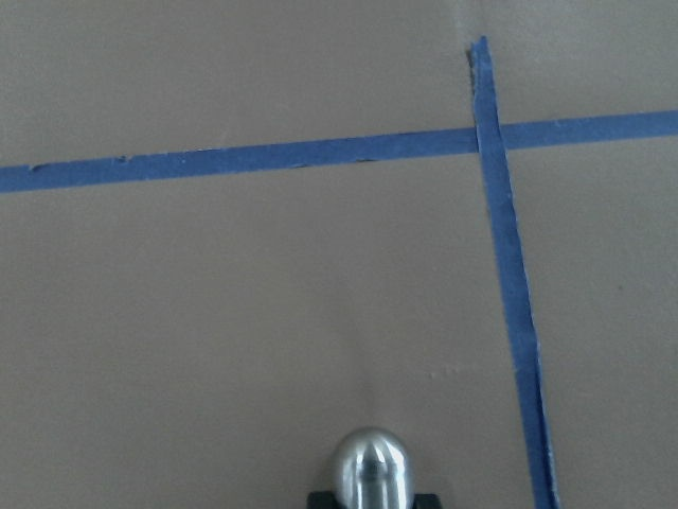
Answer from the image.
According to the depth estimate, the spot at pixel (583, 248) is one hundred seventy-eight millimetres from the camera.
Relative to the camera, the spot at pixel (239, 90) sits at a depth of one hundred eighty-six millimetres.
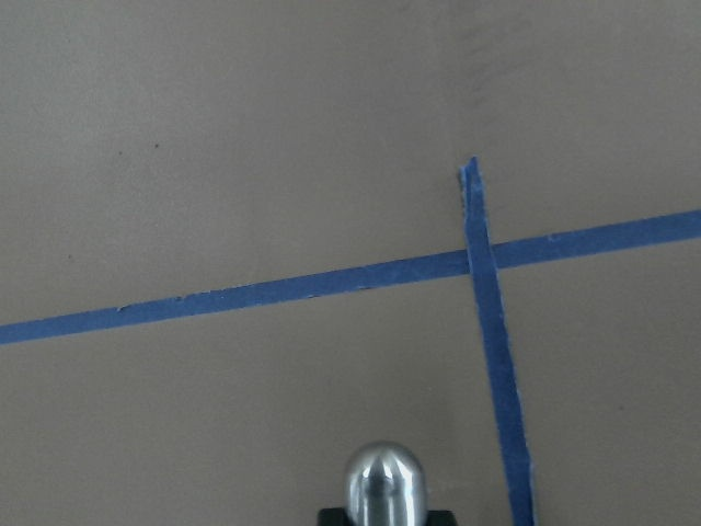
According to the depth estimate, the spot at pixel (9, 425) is two hundred fifty-two millimetres from the camera.
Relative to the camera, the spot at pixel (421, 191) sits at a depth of two hundred ten millimetres.
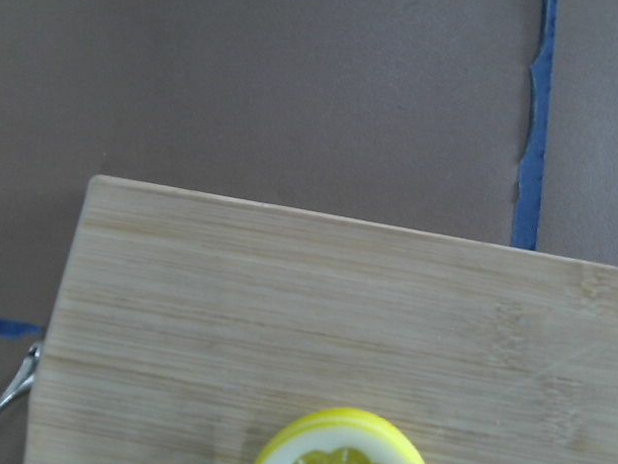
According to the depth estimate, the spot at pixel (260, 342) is one hundred sixty millimetres from the camera.
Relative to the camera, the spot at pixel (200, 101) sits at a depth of one hundred ninety-two millimetres.
